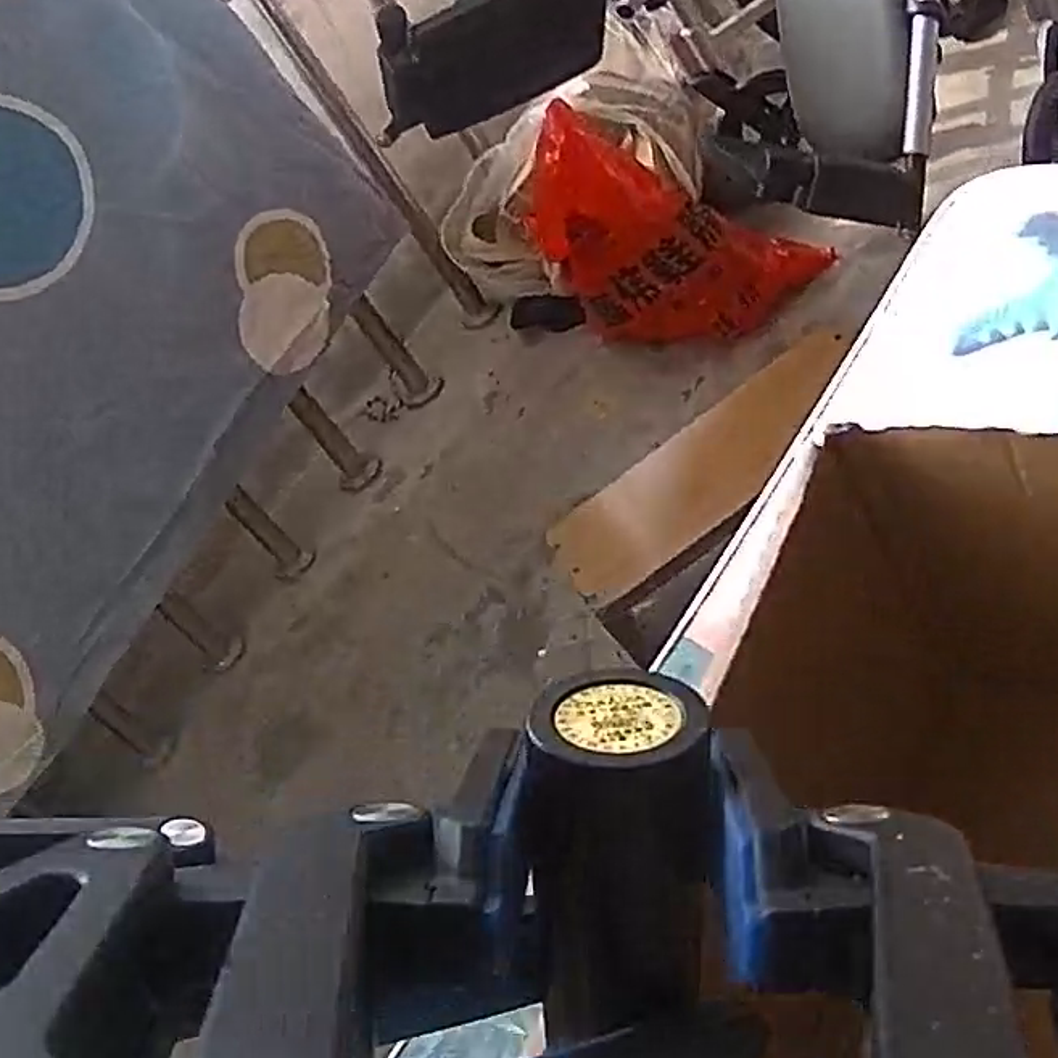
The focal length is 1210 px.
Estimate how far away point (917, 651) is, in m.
0.36
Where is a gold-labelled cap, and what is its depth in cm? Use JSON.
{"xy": [619, 723], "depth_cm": 11.4}
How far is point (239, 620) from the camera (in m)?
1.47
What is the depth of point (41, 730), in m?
1.24
